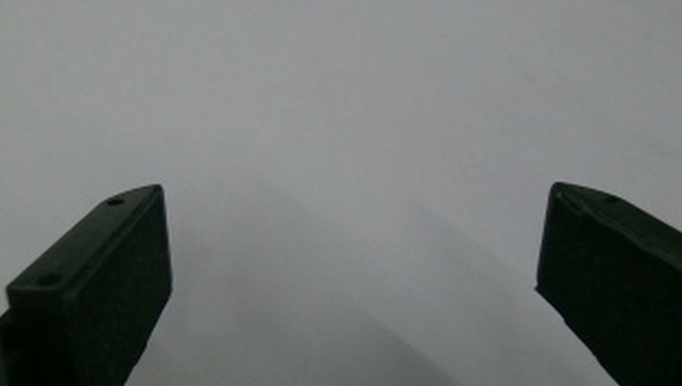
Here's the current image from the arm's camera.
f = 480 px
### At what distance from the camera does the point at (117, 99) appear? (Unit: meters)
It's about 0.148m away.

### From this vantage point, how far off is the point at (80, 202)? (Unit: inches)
Approximately 5.0in.

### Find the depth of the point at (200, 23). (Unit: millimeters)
I'd say 178mm.

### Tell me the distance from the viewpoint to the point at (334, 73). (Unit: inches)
About 7.1in from the camera.

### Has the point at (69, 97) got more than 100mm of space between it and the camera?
Yes.

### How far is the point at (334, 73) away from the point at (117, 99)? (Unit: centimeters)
Estimated: 7.8cm.

